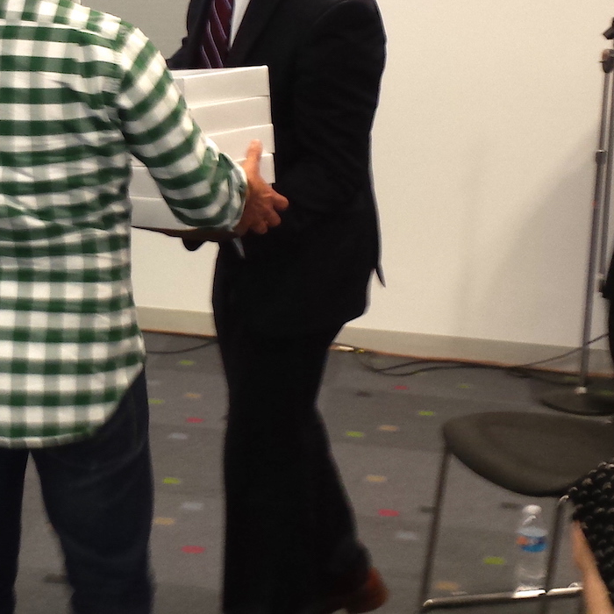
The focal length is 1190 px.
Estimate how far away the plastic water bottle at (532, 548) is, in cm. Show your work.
Edge pixels: (533, 504), (528, 591)
True size ≈ 20.0 cm
Size in pixels = √((533 − 528)² + (591 − 504)²) = 87 px
Distance from the camera = focal length × true size ÷ size in pixels = 1190 × 20.0 ÷ 87 = 273.6 cm
